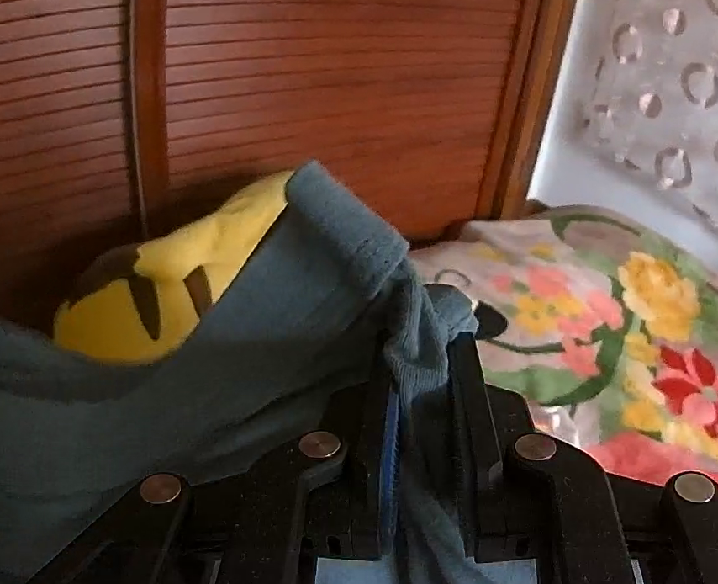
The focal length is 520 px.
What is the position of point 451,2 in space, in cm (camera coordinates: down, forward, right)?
(-46.5, 73.4, 14.3)

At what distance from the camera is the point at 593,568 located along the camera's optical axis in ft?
0.19

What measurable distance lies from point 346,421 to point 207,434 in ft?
0.23

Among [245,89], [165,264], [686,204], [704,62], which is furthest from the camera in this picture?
[686,204]

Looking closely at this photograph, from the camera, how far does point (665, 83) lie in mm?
1433

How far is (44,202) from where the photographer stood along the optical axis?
1.987ft

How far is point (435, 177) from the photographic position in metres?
0.95

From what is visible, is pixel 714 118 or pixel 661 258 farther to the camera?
pixel 714 118

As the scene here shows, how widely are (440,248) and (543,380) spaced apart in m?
0.31

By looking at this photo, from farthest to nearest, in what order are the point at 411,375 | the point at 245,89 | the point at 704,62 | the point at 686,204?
the point at 686,204, the point at 704,62, the point at 245,89, the point at 411,375

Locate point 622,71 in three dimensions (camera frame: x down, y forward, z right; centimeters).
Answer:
(-77.0, 155.4, 93.6)

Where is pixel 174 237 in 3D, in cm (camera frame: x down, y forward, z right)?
(-5.0, 50.1, -18.7)

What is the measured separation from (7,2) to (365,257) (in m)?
0.61

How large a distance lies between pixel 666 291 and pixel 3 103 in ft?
3.77

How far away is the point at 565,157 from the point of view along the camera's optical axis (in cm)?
190.9

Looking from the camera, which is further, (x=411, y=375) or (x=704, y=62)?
(x=704, y=62)

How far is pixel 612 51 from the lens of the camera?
155.9 cm

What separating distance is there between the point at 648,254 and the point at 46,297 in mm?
1126

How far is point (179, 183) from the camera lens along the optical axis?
669 millimetres

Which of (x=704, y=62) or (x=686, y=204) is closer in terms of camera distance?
(x=704, y=62)

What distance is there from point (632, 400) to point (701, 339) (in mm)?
259

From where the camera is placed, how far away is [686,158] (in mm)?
1470

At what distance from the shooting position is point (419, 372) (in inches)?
4.33
